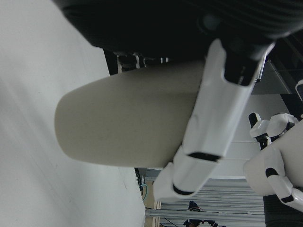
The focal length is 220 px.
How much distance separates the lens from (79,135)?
0.127 metres

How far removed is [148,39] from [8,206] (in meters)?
0.323

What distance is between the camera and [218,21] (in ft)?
0.237

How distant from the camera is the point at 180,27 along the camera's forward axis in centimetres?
8.2

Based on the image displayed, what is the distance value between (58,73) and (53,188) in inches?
8.43

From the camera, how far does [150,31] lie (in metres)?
0.086

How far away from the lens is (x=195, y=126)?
0.289ft

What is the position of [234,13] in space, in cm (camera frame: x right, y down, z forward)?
(2.4, -3.0, 6.5)

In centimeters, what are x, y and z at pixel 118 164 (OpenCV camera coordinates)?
(-2.0, 3.1, 13.1)

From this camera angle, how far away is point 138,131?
112 millimetres

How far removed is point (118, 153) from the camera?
0.120 metres

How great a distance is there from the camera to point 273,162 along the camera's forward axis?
243mm

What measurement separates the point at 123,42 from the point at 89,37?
0.60 inches

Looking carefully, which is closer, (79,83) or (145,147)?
(145,147)

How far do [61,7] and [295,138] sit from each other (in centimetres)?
24.2

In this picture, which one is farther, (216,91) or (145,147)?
(145,147)

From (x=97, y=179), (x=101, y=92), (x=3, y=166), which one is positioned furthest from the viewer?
(x=97, y=179)
